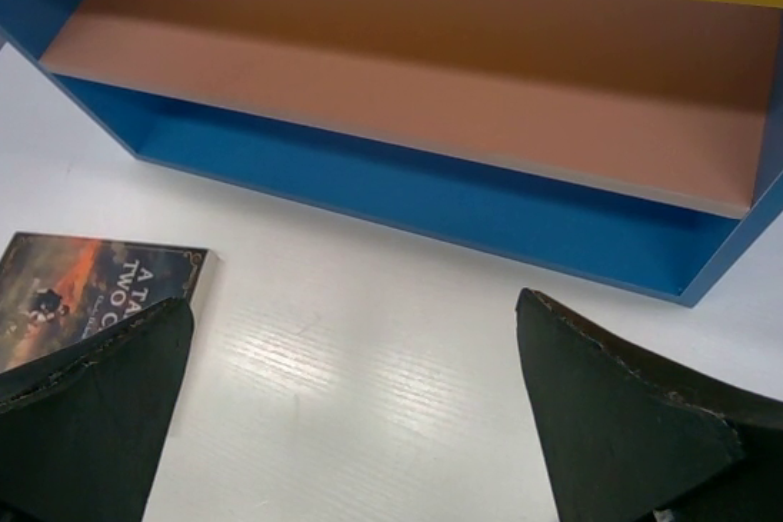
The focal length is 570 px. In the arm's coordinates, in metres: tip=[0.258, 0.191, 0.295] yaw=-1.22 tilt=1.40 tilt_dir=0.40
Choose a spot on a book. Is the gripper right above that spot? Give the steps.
Book: at (59, 288)
Spot straight below the gripper: (458, 456)
Offset right in the picture ≈ -0.330 m
Offset up in the picture ≈ 0.144 m
Picture right, in the arm's axes = (cos(yaw), sin(yaw)) = (cos(-1.22), sin(-1.22)) = (0.344, -0.939)
Picture up, in the arm's axes = (-sin(yaw), cos(yaw)) = (0.939, 0.344)
Move = offset right · picture right + offset up · picture up = -0.330 · (0.344, -0.939) + 0.144 · (0.939, 0.344) = (0.022, 0.359) m
Target = tip + move = (0.258, 0.191) + (0.022, 0.359) = (0.280, 0.550) m
Length of the move = √(0.022² + 0.359²) = 0.360 m
Lined up (within 0.02 m)? 0.360 ≥ 0.02, so no
